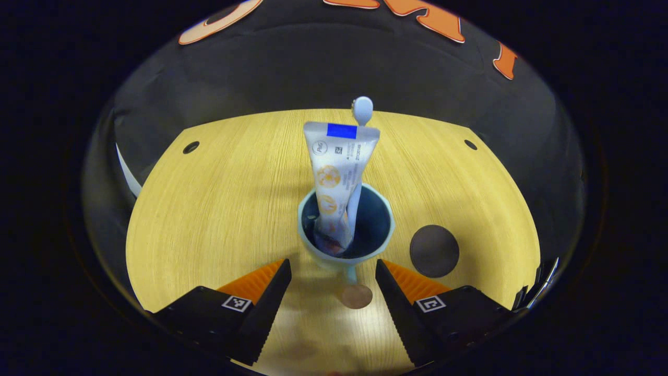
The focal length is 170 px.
> How far is the dark round coaster @ x=434, y=250 located from the wooden desktop @ x=219, y=198 (cm)?
approx. 38.0 cm
> Estimate depth: the wooden desktop @ x=219, y=198. [cm]
approx. 25.1 cm
> How far is the dark round coaster @ x=434, y=250 from me, looking through this camera (cm)?
approx. 20.8 cm
> The surface at x=302, y=267 is it farther from camera than the surface at x=293, y=75? Return a boolean.
false
> How far does the surface at x=436, y=290 lie from the point of view of this shot (cm)?
approx. 7.8 cm
> Report the point-to-point distance between the surface at x=436, y=290 and the surface at x=302, y=267. [cm]
approx. 16.3 cm
